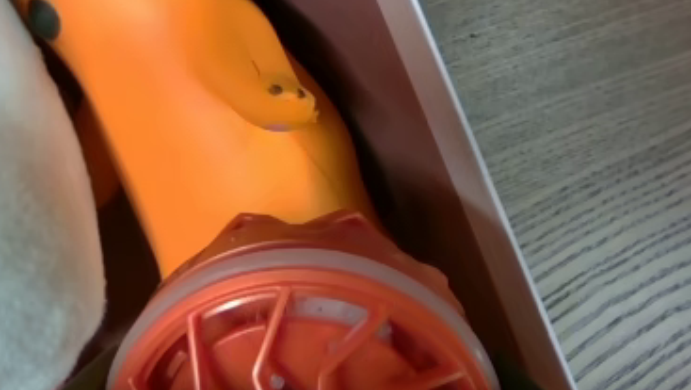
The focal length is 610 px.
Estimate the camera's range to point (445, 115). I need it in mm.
128 mm.

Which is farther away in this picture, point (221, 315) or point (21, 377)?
Point (21, 377).

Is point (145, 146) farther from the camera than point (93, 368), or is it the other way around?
Point (145, 146).

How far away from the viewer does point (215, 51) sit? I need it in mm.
124 mm.

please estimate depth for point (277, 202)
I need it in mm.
140 mm.

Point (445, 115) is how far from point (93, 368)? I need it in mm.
83 mm.

